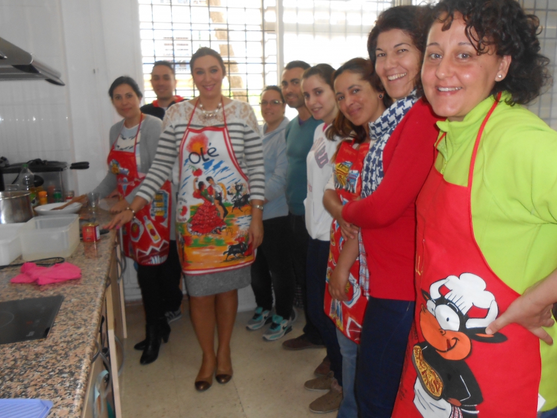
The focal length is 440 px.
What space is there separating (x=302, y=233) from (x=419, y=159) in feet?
4.67

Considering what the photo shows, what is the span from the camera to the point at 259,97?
312 centimetres

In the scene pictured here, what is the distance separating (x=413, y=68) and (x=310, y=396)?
161 centimetres

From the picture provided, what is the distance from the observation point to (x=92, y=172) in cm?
304

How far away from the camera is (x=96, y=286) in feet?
4.28

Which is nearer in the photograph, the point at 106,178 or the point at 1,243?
the point at 1,243

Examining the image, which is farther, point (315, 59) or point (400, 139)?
point (315, 59)

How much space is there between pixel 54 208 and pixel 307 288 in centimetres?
124

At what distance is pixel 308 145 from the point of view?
2.36 meters

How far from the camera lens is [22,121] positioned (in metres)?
2.81

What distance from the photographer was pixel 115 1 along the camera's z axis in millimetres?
2930

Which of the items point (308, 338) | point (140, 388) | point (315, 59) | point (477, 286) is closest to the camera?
point (477, 286)

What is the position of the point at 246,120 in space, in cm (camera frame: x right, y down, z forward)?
(-15, -41, 205)

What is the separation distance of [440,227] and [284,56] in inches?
107

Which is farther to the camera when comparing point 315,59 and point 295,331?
point 315,59

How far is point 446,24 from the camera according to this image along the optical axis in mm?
805

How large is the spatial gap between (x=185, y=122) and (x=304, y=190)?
29.8 inches

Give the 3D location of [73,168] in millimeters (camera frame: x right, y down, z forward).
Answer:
(-1255, -245, 2726)

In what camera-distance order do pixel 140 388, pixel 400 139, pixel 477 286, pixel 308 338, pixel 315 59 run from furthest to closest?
pixel 315 59
pixel 308 338
pixel 140 388
pixel 400 139
pixel 477 286

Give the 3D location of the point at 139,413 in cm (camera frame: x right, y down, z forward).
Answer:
(-63, 93, 202)

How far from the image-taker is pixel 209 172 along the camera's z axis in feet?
6.48

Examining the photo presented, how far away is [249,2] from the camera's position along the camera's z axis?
328 centimetres

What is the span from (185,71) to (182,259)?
1.68 m
